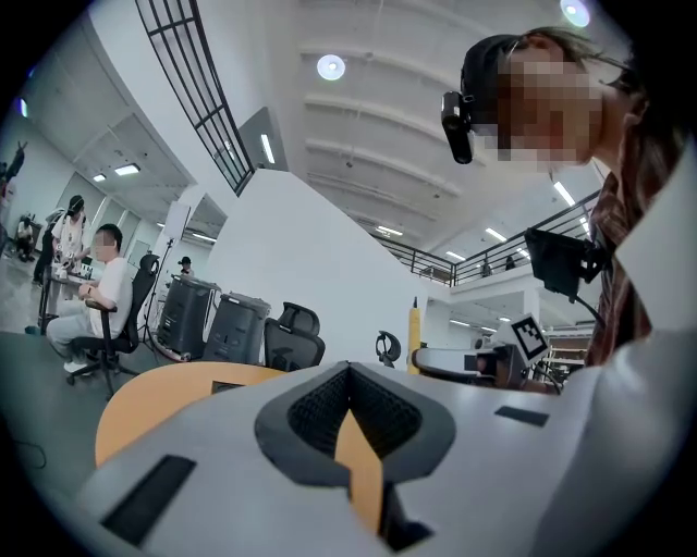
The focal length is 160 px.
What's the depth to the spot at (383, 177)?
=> 525 cm
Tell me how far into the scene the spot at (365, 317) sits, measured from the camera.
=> 259 cm
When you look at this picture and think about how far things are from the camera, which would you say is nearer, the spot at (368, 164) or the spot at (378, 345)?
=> The spot at (378, 345)
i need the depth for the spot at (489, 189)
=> 374 cm
